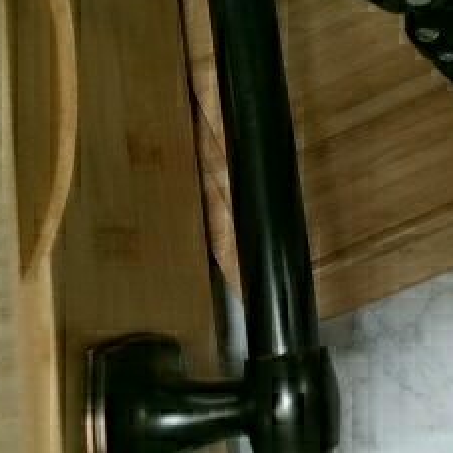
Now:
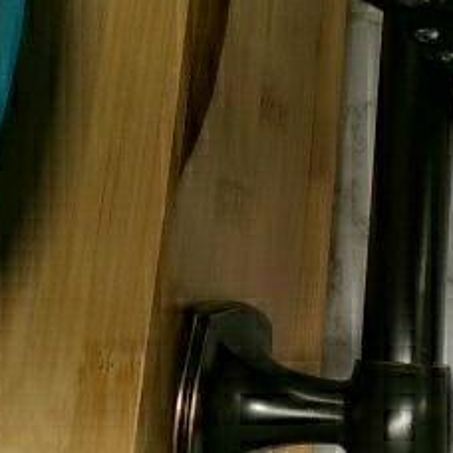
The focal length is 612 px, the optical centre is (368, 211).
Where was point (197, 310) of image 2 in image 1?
on the gripper
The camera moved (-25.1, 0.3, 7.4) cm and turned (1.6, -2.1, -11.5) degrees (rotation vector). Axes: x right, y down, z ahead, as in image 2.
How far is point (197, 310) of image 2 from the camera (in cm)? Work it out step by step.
Match in image 1: it moves with the camera, so can't triangulate
Estimated depth ≈ 14.5 cm
